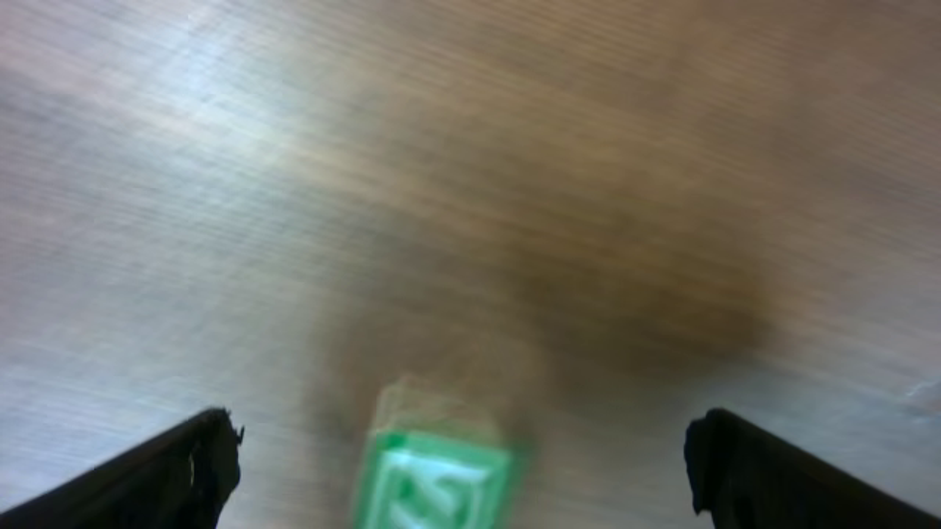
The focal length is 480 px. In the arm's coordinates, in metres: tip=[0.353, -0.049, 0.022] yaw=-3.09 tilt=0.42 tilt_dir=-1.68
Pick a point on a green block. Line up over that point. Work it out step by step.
Green block: pixel (435, 478)
Going straight down, the gripper lands at: (460, 385)
Error right in the image ≈ -0.006 m
Error up in the image ≈ -0.026 m
Image right, in the arm's axes = (cos(yaw), sin(yaw)) = (cos(-3.09), sin(-3.09)) = (-0.999, -0.052)
Image up, in the arm's axes = (-sin(yaw), cos(yaw)) = (0.052, -0.999)
Move = error right × image right + error up × image up = -0.006 × (-0.999, -0.052) + (-0.026) × (0.052, -0.999) = (0.005, 0.026) m
Target = tip + move = (0.353, -0.049) + (0.005, 0.026) = (0.358, -0.023) m
Distance to move = √(0.005² + 0.026²) = 0.026 m
Lined up before moving (within 0.02 m)? 0.026 ≥ 0.02, so no
